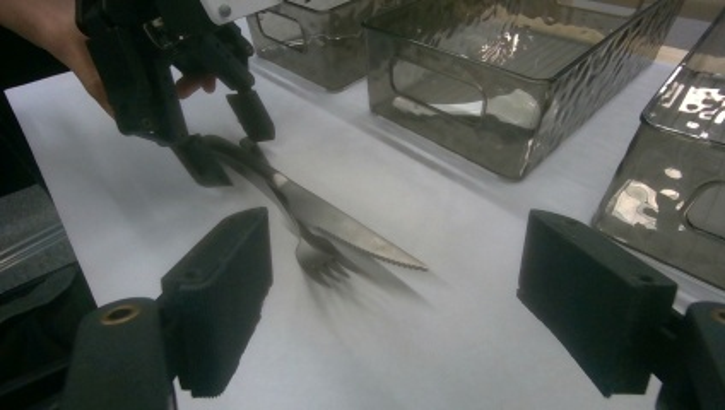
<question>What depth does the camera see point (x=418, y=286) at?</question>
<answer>The camera is 20.7 centimeters from point (x=418, y=286).</answer>
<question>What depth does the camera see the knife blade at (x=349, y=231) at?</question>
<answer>The camera is 23.8 centimeters from the knife blade at (x=349, y=231).</answer>
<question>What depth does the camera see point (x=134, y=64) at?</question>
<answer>The camera is 19.8 centimeters from point (x=134, y=64).</answer>
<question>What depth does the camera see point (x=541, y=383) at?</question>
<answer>The camera is 16.7 centimeters from point (x=541, y=383).</answer>
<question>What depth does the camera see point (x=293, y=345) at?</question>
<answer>The camera is 18.7 centimeters from point (x=293, y=345).</answer>
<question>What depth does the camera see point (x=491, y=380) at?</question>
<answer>The camera is 17.0 centimeters from point (x=491, y=380).</answer>
